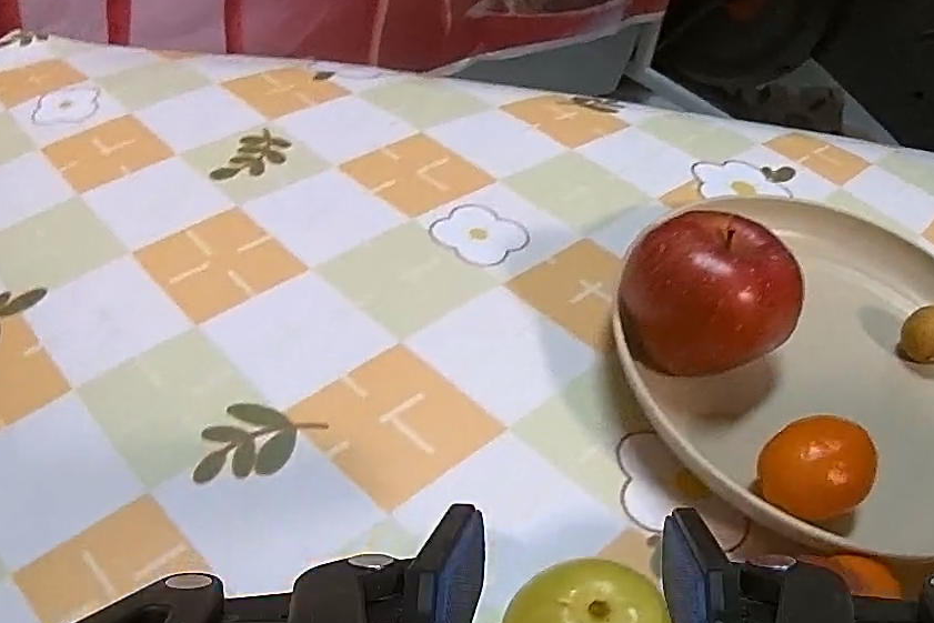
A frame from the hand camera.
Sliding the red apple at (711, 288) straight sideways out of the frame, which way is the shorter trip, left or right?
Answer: right
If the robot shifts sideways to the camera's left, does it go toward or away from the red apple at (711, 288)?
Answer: away from
